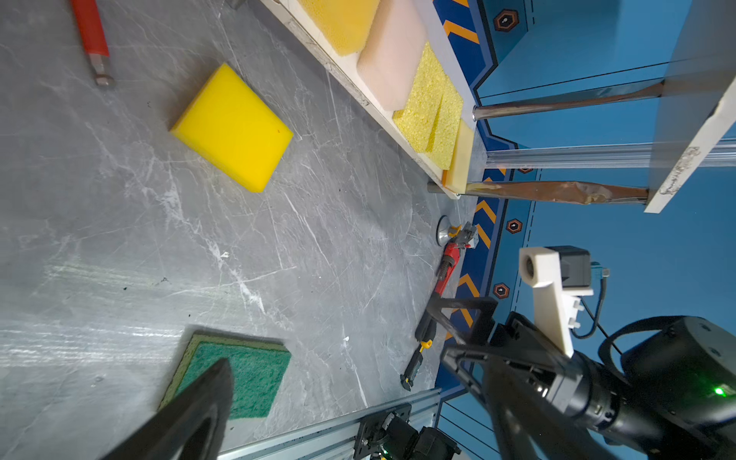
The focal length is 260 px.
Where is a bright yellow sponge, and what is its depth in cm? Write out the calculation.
Location: (415, 119)
Edge pixels: (407, 140), (433, 51)
Apparent size = √((433 - 407)² + (140 - 51)²) = 93 px
True size ≈ 12.6 cm
Distance from the camera = focal length · true size / apparent size = 260 · 12.6 / 93 = 35.2 cm
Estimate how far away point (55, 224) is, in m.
0.18
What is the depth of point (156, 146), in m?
0.21
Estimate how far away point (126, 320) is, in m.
0.21
